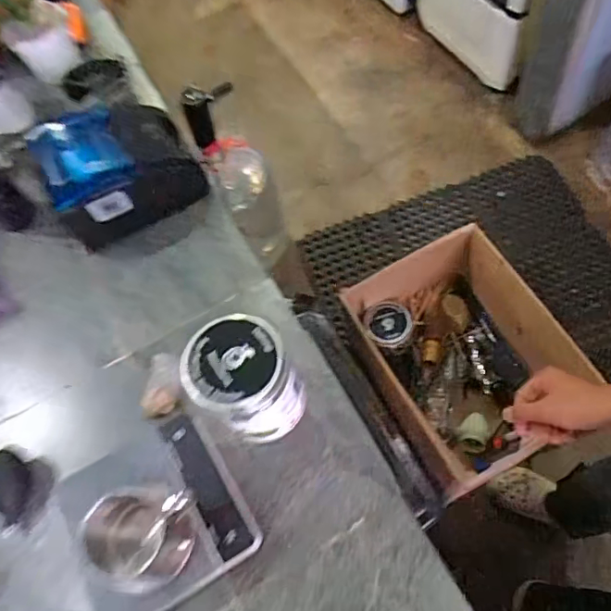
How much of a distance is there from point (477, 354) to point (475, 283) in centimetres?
15.3

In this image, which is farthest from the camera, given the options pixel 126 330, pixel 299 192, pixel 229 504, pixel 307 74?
pixel 307 74

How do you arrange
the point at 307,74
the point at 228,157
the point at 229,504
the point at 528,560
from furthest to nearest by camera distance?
the point at 307,74, the point at 228,157, the point at 528,560, the point at 229,504

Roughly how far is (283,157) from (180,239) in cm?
136.6

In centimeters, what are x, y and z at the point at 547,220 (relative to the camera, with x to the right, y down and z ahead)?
(85.9, -29.5, 179.1)

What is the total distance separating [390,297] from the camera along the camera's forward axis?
3.537ft

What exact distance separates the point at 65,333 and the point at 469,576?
3.841 feet

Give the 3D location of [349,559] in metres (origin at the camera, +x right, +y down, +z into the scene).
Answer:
(0.044, 0.249, 0.488)

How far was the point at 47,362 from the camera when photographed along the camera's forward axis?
642mm

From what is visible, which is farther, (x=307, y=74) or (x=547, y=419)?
(x=307, y=74)

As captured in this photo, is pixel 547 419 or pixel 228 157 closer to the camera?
pixel 547 419

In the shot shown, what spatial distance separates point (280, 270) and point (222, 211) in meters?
1.039

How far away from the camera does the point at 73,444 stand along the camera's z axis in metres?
0.578

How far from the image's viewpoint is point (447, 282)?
110.6 centimetres

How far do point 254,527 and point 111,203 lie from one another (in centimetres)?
41.0

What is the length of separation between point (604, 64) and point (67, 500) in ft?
6.698

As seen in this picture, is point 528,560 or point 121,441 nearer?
point 121,441

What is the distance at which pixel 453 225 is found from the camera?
1.809 meters

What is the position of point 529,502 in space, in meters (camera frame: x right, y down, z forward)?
(0.595, 0.524, 1.294)

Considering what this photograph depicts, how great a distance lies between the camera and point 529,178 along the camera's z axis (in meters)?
1.832

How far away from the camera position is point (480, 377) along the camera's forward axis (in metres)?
1.071

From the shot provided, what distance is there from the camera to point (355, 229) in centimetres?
183.8

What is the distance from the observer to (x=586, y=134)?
74.63 inches
